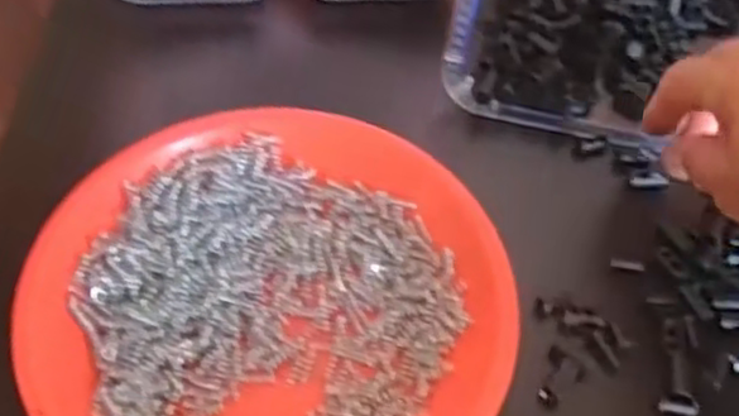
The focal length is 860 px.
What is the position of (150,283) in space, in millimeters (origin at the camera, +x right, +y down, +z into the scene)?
(-91, 32, 359)

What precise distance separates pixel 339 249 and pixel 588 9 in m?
0.192

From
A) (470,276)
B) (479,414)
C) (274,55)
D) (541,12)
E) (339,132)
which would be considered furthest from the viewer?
(274,55)

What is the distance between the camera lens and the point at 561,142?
45.1 centimetres

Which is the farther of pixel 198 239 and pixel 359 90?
pixel 359 90

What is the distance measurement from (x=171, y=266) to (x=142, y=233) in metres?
0.020

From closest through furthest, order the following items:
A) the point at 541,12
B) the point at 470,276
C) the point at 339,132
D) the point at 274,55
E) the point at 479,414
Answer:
1. the point at 479,414
2. the point at 470,276
3. the point at 339,132
4. the point at 541,12
5. the point at 274,55

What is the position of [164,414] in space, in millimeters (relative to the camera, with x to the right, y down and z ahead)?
(-81, 81, 339)

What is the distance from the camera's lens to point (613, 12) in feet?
1.520

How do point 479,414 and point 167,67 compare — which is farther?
point 167,67

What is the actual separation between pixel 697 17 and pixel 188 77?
289 millimetres

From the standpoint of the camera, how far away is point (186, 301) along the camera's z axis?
14.00 inches

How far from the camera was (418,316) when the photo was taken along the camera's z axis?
36.7 centimetres

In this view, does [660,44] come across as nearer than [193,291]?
No

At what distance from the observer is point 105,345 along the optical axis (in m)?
0.347

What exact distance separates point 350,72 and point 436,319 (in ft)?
0.713

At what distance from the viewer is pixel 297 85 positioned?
20.73 inches

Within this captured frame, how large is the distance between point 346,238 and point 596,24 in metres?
0.187

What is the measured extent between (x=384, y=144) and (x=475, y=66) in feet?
0.252

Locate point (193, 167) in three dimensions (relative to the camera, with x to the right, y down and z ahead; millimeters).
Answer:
(-79, -18, 391)

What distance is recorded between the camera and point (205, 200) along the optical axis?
1.259 ft

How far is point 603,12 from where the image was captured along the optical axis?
1.513 feet

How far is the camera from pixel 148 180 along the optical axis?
1.260ft
